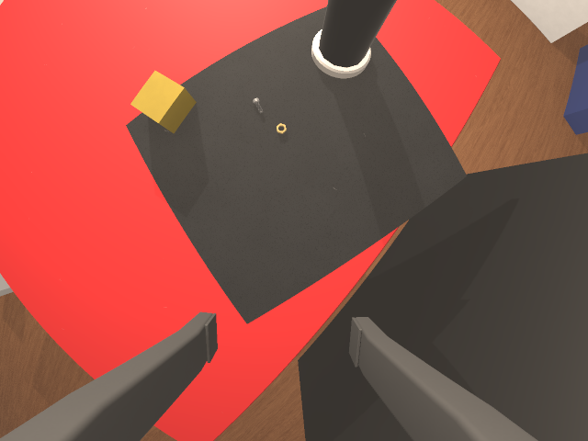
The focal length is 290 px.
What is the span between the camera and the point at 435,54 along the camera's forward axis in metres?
0.406

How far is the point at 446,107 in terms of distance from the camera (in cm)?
41.0

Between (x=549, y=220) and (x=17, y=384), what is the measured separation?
2736mm

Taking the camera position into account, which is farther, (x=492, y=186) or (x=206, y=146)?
(x=492, y=186)

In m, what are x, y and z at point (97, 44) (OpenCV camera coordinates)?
(-0.358, -0.321, 0.385)

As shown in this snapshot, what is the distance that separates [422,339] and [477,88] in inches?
21.53

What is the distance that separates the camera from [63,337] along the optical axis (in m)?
0.404

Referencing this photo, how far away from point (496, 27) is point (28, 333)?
10.638 feet

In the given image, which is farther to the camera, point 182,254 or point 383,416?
point 383,416

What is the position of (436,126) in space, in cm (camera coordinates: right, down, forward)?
(22.5, -14.8, 41.0)

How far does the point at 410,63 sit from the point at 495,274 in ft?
1.497

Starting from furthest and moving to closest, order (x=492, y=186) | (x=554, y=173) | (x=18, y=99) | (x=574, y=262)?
(x=492, y=186) > (x=554, y=173) > (x=18, y=99) > (x=574, y=262)

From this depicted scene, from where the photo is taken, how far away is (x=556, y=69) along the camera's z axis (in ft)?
3.832

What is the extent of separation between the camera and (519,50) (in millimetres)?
1155

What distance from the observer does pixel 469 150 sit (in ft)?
3.822

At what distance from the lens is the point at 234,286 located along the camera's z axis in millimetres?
410

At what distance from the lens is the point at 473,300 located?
53.5 cm
